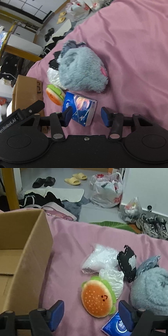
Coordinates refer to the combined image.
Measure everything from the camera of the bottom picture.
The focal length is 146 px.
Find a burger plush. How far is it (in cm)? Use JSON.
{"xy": [98, 298], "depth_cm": 20.3}
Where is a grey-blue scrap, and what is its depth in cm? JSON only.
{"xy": [149, 263], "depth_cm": 22.9}
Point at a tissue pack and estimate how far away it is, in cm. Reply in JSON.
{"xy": [118, 329], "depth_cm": 19.0}
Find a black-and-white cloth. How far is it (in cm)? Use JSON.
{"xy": [127, 262], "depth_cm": 24.2}
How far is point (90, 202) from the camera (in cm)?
126.0
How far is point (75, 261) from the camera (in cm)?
27.3
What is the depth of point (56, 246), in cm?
29.0
